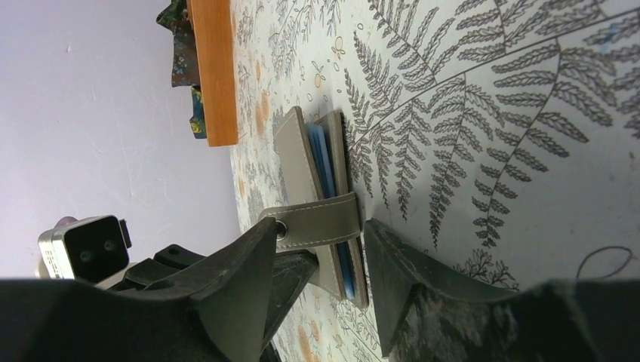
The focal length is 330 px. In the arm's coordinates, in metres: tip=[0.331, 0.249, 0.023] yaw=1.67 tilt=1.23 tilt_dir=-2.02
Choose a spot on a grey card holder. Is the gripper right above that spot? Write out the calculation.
Grey card holder: pixel (318, 222)
Spot straight below the gripper: (329, 223)
Offset right in the image ≈ -0.003 m
Offset up in the image ≈ -0.001 m
Image right, in the arm's axes = (cos(yaw), sin(yaw)) = (cos(1.67), sin(1.67)) = (-0.099, 0.995)
Image up, in the arm's axes = (-sin(yaw), cos(yaw)) = (-0.995, -0.099)
Move = offset right × image right + offset up × image up = -0.003 × (-0.099, 0.995) + (-0.001) × (-0.995, -0.099) = (0.001, -0.003) m
New position = tip + move = (0.331, 0.249) + (0.001, -0.003) = (0.332, 0.246) m
Length of the move = √(0.001² + (-0.003)²) = 0.003 m
Lined up (within 0.02 m)? 0.003 < 0.02, so yes
